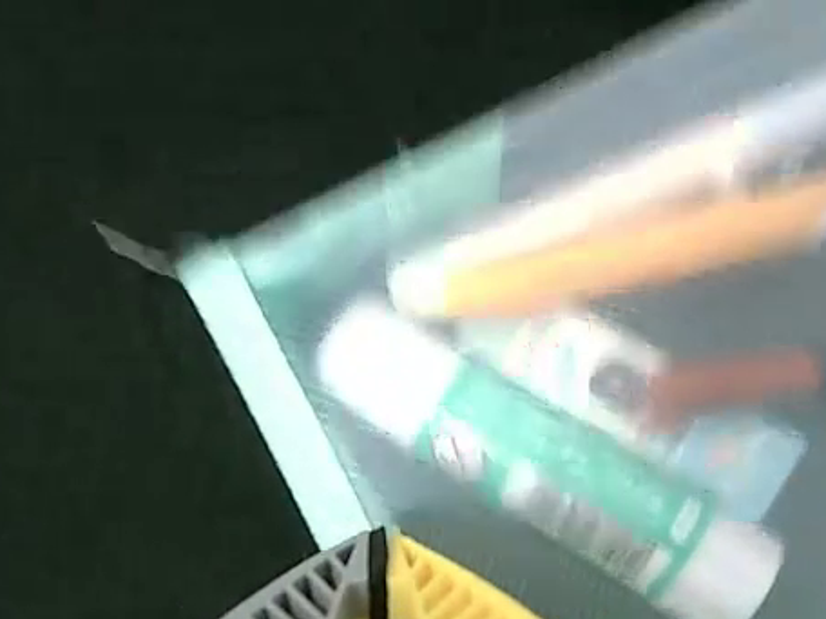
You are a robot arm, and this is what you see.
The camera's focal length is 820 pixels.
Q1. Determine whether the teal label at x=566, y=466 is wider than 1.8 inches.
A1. no

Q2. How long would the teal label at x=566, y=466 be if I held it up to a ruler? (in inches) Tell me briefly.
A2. Best guess, 2.0 inches.

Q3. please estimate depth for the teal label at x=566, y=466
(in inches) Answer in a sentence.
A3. I'd say 5.8 inches.

